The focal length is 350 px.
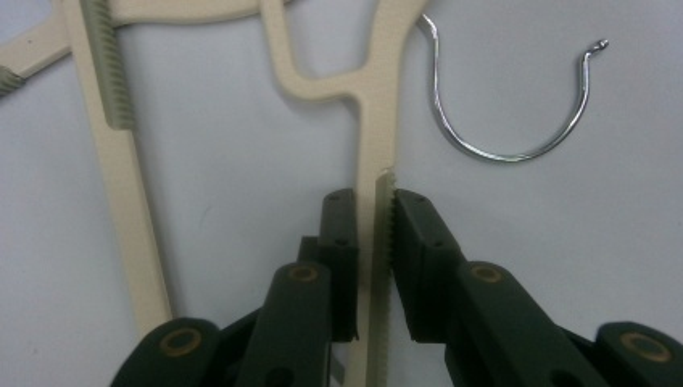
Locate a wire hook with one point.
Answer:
[516, 158]

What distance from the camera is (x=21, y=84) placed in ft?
0.35

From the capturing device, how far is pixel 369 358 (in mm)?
93

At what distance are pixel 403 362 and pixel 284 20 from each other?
10.7cm

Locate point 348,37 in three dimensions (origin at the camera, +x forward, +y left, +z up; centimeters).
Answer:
(10.5, -0.2, 4.7)

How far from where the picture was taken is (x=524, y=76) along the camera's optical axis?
0.10 meters

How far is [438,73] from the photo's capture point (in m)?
0.10

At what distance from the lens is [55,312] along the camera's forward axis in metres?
0.11

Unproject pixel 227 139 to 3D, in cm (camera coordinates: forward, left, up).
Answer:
(10.8, 3.5, 1.7)

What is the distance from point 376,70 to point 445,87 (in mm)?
29

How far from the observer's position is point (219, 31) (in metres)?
0.10

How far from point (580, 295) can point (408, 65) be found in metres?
0.09

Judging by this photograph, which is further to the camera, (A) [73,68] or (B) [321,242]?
(A) [73,68]

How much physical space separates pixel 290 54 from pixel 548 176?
3.40 inches

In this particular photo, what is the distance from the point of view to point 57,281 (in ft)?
0.36

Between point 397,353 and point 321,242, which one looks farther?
point 397,353

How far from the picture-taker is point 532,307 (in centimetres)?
5.6
